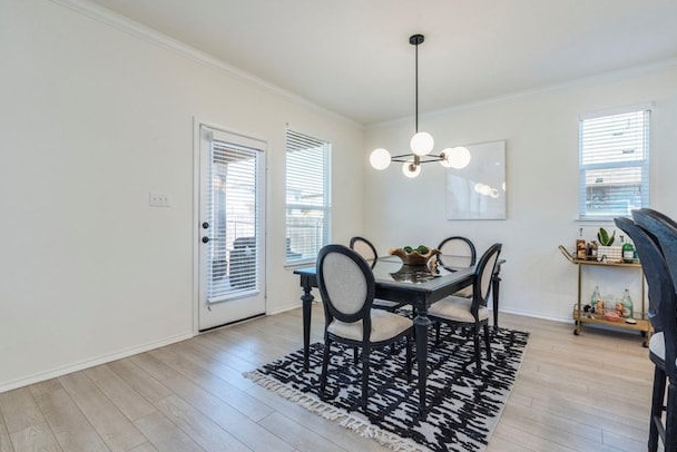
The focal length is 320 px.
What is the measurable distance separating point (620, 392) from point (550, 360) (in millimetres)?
520

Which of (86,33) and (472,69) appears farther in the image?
(472,69)

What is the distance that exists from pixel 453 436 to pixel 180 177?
2887mm

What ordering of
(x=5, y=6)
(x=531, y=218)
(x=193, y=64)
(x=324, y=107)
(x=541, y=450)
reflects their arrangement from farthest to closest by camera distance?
1. (x=324, y=107)
2. (x=531, y=218)
3. (x=193, y=64)
4. (x=5, y=6)
5. (x=541, y=450)

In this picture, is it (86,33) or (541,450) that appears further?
(86,33)

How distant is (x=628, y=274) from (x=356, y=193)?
348cm

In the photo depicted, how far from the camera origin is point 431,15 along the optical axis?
2498mm

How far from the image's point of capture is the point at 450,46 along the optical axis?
9.63ft

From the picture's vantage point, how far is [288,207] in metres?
4.18

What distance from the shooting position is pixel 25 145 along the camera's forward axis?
2155 millimetres

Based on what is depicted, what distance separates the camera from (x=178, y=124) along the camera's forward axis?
297cm

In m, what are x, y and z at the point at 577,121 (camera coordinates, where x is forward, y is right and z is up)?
(3.60, 2.65, 1.16)

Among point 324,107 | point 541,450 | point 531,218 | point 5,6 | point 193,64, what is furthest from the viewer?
point 324,107

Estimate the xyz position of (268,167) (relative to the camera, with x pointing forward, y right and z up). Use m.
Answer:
(3.82, -0.83, 0.69)

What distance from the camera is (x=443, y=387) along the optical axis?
216 centimetres

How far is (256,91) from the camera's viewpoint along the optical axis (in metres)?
3.68

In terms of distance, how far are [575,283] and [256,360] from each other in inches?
136

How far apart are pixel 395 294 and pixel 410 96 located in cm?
306

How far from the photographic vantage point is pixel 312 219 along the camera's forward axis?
4532mm

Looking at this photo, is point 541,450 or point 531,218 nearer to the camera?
point 541,450

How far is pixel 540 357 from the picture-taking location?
2661mm

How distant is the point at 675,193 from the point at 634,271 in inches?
32.6

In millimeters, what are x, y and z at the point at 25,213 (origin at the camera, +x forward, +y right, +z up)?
(2156, -2110, 87)
